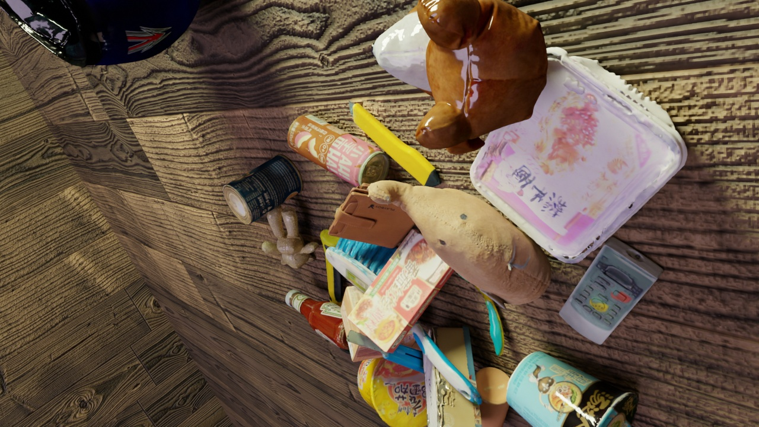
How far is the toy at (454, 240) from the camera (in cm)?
55.0
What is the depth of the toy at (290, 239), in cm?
98.1
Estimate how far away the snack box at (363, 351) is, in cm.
83.3
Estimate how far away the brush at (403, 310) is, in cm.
76.8
